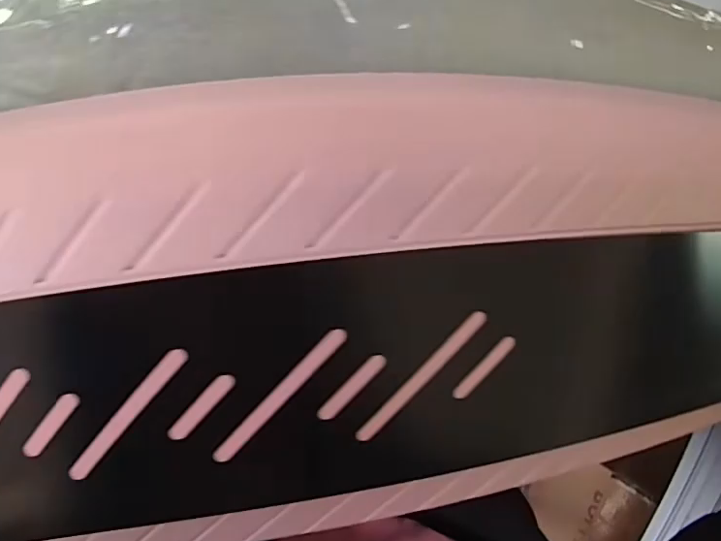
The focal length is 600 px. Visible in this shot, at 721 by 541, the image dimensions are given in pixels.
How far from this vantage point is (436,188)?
137 millimetres

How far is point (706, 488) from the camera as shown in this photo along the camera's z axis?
44.3cm

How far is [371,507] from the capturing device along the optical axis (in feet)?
0.610

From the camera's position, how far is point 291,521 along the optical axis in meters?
0.177

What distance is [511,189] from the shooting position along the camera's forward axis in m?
0.144

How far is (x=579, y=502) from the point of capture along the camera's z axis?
3.409ft

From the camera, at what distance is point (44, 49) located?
5.48 inches

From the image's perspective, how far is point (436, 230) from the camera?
0.142m
